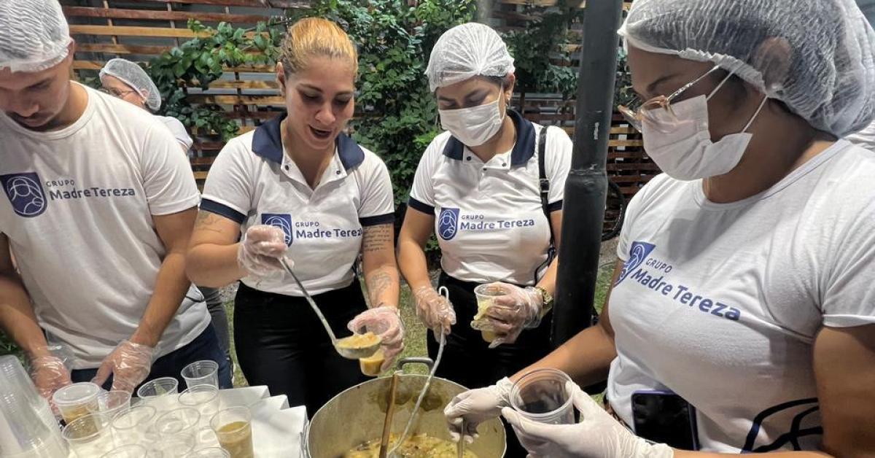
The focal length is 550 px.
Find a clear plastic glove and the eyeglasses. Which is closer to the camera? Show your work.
Clear plastic glove: at (476, 409), depth ≈ 75.8 cm
Eyeglasses: at (659, 103), depth ≈ 66.4 cm
Comparison: 66.4 < 75.8
Answer: eyeglasses
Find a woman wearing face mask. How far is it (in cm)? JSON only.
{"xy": [485, 213], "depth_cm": 112.9}
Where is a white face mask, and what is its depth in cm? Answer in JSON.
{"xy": [692, 140], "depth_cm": 65.9}
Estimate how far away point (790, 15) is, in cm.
59.6
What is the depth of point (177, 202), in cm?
97.0
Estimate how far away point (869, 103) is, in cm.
63.0
